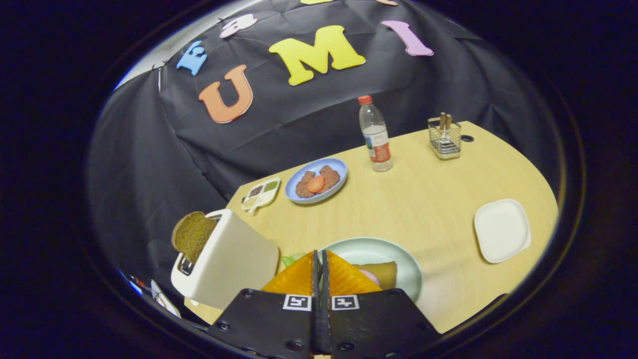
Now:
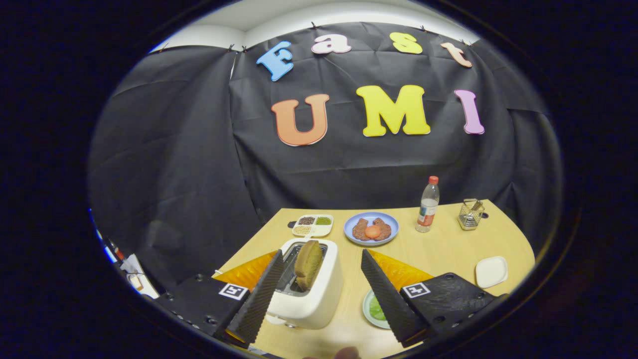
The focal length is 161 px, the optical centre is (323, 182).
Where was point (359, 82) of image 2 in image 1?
[270, 42]
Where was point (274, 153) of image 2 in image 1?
[215, 136]
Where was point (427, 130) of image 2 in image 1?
[362, 60]
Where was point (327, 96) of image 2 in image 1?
[243, 66]
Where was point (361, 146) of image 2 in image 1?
[292, 96]
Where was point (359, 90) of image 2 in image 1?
[271, 48]
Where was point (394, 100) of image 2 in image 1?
[311, 44]
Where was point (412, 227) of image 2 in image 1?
[369, 167]
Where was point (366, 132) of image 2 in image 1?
[292, 82]
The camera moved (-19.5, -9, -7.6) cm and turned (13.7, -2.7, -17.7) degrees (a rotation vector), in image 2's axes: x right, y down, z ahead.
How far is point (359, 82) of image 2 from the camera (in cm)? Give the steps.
In image 1: (270, 42)
Lens distortion: too large to triangulate
Depth by eye ~ 66.5 cm
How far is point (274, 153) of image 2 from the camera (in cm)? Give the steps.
In image 1: (215, 136)
Lens distortion: too large to triangulate
Depth by eye ~ 88.0 cm
